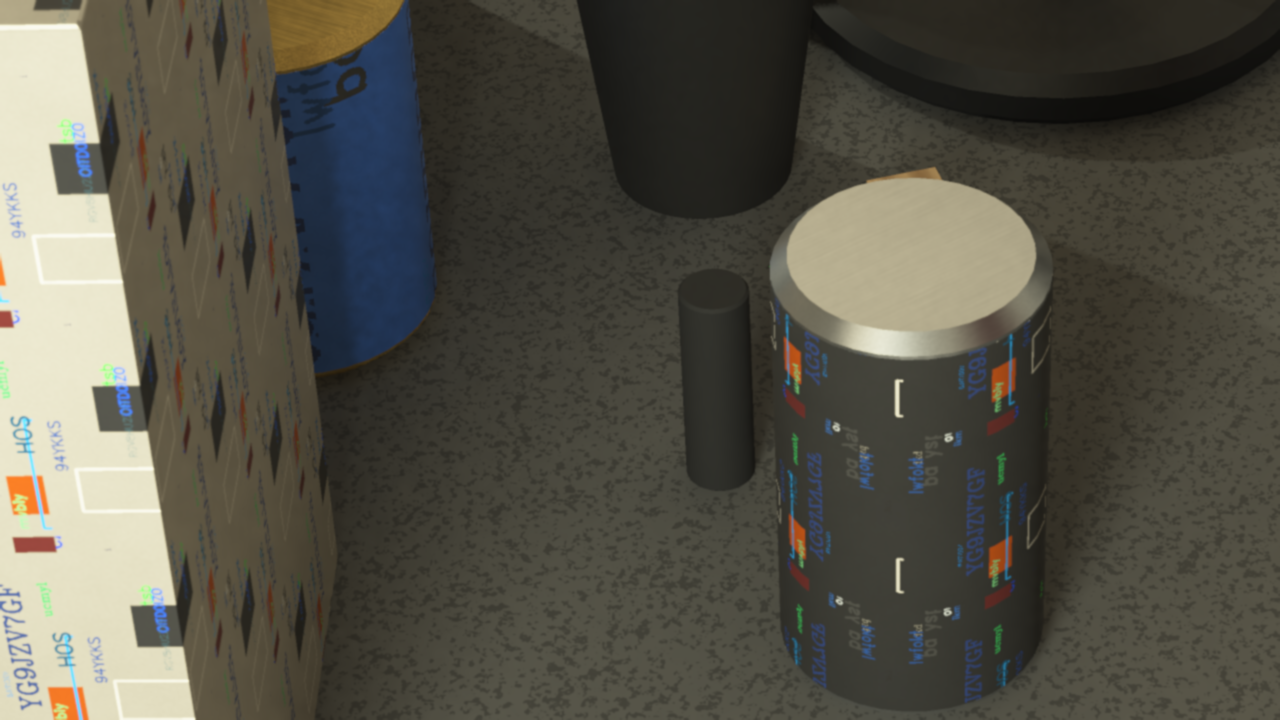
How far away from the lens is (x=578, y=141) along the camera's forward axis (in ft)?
3.782

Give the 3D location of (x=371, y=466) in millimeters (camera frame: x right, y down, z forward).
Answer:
(-72, 29, 1044)

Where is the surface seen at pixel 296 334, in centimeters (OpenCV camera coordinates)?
(-8.3, -0.6, 94.7)

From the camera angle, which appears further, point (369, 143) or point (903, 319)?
point (369, 143)

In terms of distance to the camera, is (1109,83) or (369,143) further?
(1109,83)

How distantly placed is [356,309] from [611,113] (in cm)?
10.3

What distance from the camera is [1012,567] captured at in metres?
0.939

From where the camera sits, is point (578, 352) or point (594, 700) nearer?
point (594, 700)

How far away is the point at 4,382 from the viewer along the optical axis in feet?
2.435

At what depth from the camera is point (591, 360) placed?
42.29 inches

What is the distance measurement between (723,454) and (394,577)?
0.301ft

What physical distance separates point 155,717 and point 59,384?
0.293ft

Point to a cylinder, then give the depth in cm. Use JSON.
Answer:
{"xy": [717, 379], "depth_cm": 100.5}

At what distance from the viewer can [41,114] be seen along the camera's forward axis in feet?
2.301

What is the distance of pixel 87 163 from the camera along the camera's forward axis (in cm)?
70.8

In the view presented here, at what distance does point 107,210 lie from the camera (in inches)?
28.14

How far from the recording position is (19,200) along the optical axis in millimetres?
714

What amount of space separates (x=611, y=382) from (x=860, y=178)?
114mm
